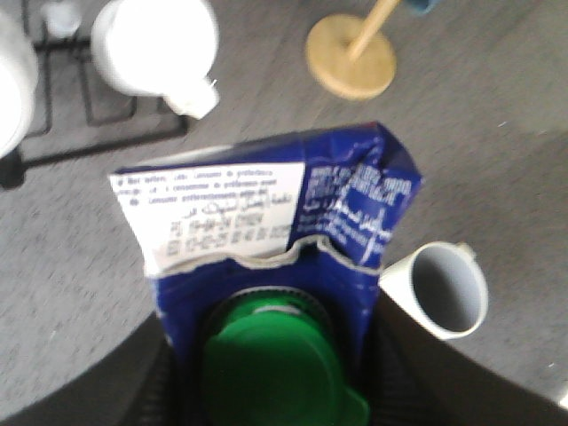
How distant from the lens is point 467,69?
0.682 metres

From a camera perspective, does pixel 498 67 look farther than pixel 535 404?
Yes

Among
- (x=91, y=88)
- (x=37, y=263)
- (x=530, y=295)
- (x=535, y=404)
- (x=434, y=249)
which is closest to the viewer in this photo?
(x=535, y=404)

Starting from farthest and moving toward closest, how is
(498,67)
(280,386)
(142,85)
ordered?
(498,67) → (142,85) → (280,386)

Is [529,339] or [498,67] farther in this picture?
[498,67]

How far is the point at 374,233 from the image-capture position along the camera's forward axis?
81 mm

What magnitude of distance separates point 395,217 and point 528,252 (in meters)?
0.561

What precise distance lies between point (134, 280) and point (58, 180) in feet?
0.404

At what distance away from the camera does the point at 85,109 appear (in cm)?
45.5

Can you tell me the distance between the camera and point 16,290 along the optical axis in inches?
14.58

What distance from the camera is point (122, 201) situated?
2.76 inches

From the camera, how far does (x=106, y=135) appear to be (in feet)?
1.480

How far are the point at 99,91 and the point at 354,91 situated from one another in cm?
31.6

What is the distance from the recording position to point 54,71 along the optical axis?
1.512ft

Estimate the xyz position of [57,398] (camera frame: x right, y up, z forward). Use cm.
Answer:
(-3.5, -3.2, 6.8)

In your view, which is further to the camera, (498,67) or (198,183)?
(498,67)

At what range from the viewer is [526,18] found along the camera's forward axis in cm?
78.3

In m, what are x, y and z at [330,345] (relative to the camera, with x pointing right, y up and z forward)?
(0.009, -0.029, 0.084)

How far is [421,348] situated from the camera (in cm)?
8.1

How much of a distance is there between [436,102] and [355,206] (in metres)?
0.602

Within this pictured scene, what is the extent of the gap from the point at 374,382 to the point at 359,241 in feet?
0.100

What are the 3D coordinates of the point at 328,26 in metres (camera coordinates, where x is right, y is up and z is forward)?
(0.063, 0.239, 0.624)
